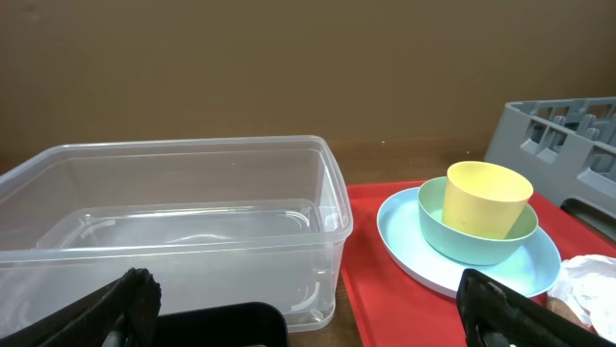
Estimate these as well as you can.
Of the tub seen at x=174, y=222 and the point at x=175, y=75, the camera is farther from the point at x=175, y=75.
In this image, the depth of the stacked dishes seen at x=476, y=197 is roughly 28.2 cm.
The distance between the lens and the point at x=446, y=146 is 59.5 cm.
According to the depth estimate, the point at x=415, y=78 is 59.0 cm from the camera.
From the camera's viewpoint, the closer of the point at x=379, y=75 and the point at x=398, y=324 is the point at x=398, y=324.
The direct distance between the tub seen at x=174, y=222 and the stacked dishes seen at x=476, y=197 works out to 34.1 cm.
